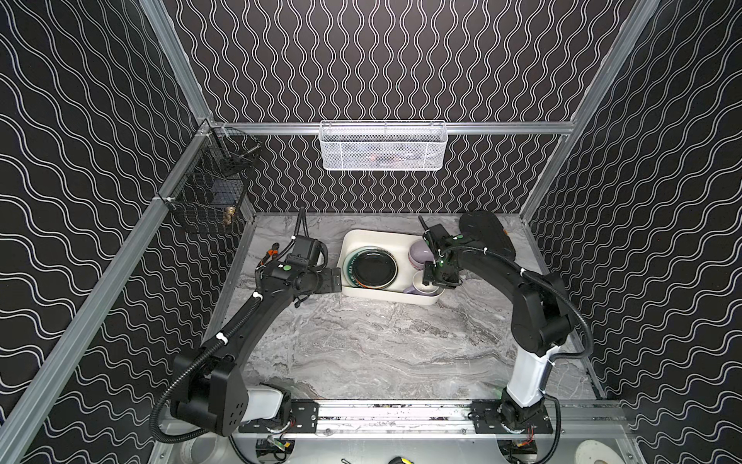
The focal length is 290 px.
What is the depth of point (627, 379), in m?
0.754
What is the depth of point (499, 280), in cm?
57.2
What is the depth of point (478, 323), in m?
0.929
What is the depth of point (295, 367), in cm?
84.5
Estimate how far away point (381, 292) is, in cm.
94.1
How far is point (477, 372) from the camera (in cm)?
83.4
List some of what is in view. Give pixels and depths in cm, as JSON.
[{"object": "white wire mesh basket", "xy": [418, 148], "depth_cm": 96.3}, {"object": "black zipper case", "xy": [491, 226], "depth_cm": 111.0}]
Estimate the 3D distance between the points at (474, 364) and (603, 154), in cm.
72.0
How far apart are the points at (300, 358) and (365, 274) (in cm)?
32.9
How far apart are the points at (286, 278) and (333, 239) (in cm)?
58.1
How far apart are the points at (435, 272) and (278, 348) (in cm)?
52.4
